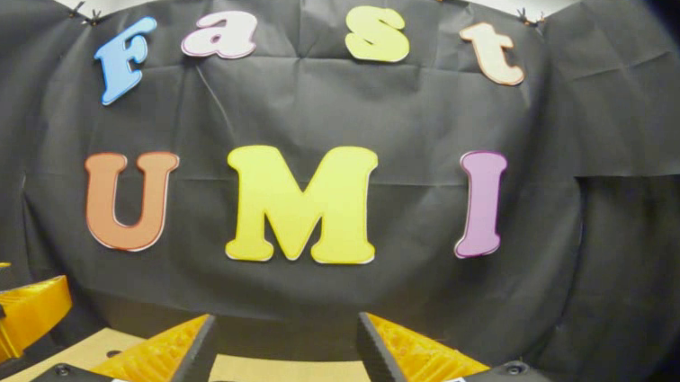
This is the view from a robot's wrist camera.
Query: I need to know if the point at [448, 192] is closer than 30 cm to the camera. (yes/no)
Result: No.
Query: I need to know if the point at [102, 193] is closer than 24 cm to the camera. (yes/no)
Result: No.
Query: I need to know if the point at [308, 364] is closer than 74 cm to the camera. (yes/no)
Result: Yes.
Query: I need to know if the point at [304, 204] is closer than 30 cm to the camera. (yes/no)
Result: No.
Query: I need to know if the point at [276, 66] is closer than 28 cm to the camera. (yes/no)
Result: No.
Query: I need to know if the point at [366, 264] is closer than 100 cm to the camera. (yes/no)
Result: Yes.
